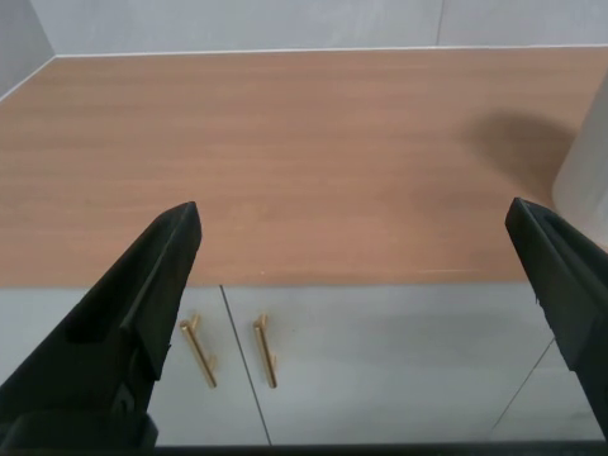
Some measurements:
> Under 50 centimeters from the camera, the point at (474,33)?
No
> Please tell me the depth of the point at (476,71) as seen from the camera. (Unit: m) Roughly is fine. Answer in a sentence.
The point at (476,71) has a depth from the camera of 0.76 meters.
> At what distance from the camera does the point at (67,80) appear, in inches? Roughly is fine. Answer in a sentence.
The range from the camera to the point at (67,80) is 31 inches.
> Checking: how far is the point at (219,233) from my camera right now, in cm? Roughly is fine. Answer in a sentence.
The point at (219,233) appears at a camera distance of 47 centimeters.
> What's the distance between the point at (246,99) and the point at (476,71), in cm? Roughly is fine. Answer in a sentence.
The Euclidean distance from the point at (246,99) to the point at (476,71) measures 43 centimeters.
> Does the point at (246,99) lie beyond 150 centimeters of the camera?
No
